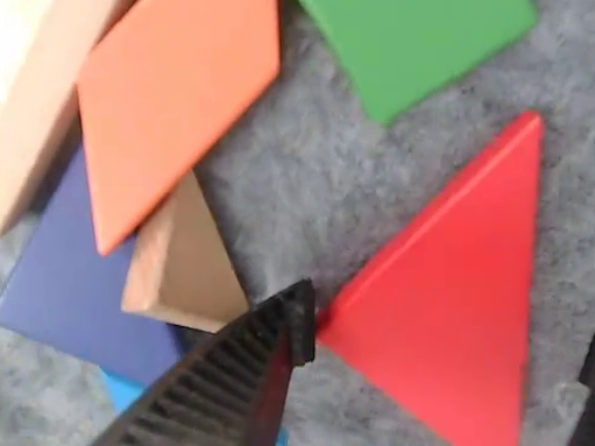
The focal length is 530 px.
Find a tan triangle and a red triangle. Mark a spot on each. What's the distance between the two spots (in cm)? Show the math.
Tan triangle: pixel (181, 273), depth ≈ 11.2 cm
Red triangle: pixel (447, 273), depth ≈ 11.5 cm
Difference across the image ≈ 5.7 cm
Depth difference = 11.5 − 11.2 = 0.3 cm
Total distance = √(difference across the image² + depth difference²) = √(5.7² + 0.3²) = 5.7 cm
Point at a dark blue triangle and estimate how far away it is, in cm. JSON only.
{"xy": [51, 285], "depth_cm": 11.2}
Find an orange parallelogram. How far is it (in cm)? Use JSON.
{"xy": [181, 98], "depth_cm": 9.8}
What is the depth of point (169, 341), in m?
0.12
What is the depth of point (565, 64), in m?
0.11
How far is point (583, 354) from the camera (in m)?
0.13
